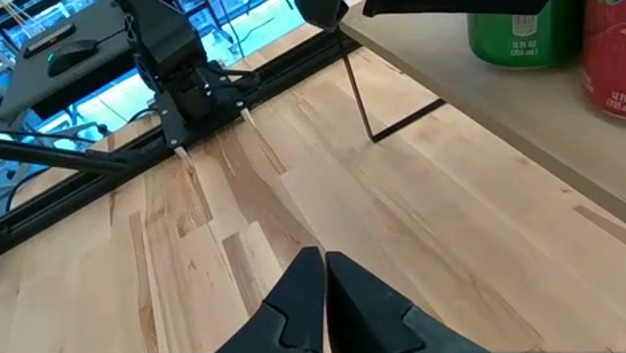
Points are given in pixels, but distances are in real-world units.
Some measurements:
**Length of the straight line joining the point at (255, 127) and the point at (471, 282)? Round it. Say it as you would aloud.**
Thirty-seven centimetres

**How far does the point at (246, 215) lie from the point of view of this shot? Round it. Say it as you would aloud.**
Forty-seven centimetres

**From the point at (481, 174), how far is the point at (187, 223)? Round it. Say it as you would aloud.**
Thirty-two centimetres

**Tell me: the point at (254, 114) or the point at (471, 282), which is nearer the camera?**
The point at (471, 282)

